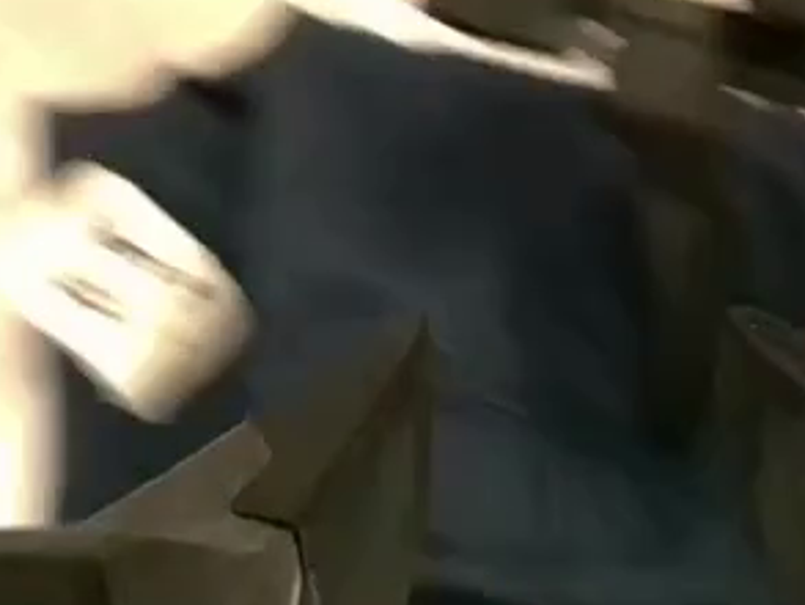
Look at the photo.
**Question:** Would the white tag at x=114, y=281 make it through a 1 in-wide passage? Reply YES or NO.
**Answer:** NO

**Question:** How long is it, the white tag at x=114, y=281? Use inches.
**Answer:** 2.5 in or so.

**Question:** how far away is the navy cloth at x=402, y=180 from the camera in this shot
Use inches.
**Answer:** It's roughly 10.0 in from the lens.

